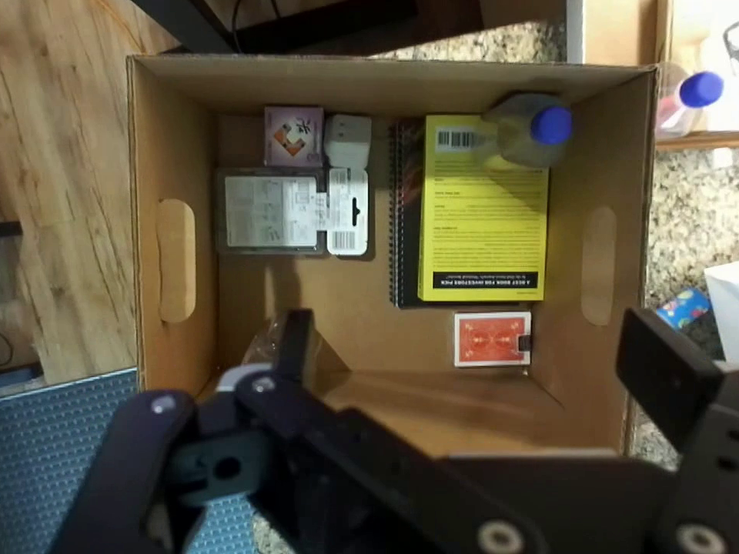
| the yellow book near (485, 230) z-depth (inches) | 25.0 |
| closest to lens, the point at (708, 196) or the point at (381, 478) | point at (381, 478) |
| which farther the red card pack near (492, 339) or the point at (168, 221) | red card pack near (492, 339) |
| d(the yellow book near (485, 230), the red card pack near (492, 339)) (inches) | 5.3 |
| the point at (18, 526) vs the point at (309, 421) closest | point at (309, 421) |
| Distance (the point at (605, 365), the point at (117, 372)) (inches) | 53.9 |
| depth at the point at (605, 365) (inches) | 19.3 |
